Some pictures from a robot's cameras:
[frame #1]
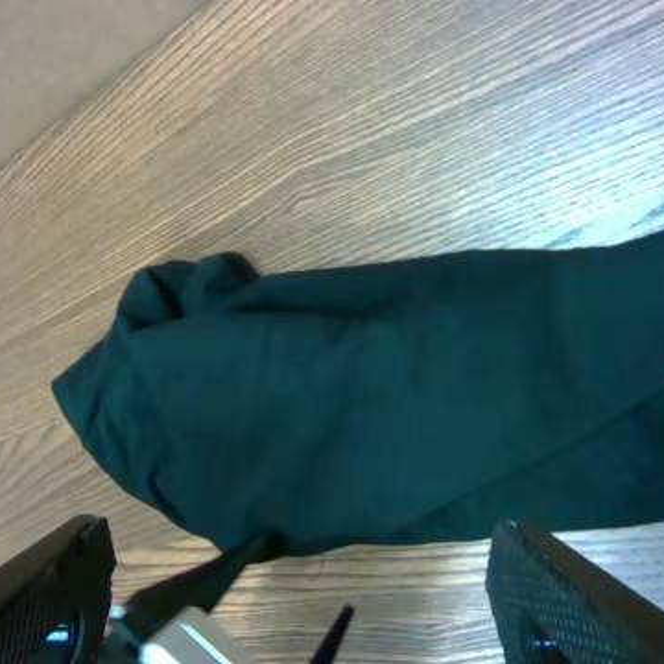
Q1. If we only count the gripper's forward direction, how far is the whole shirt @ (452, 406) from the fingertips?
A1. 201 mm

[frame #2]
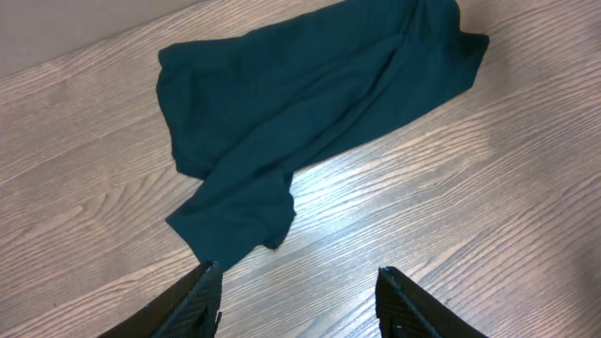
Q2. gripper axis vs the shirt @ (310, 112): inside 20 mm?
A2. No

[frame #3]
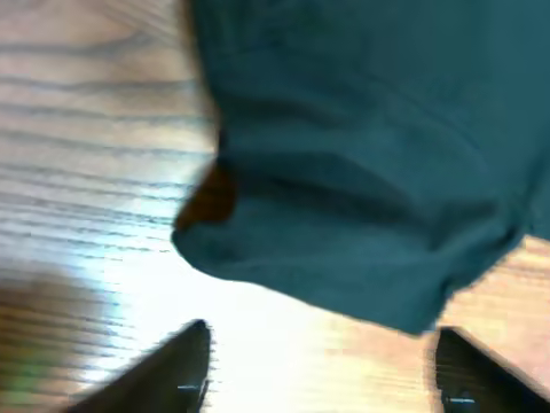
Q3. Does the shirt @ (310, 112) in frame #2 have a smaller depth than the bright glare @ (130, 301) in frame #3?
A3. No

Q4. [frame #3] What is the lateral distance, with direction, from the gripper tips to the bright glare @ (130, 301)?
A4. Left 87 mm

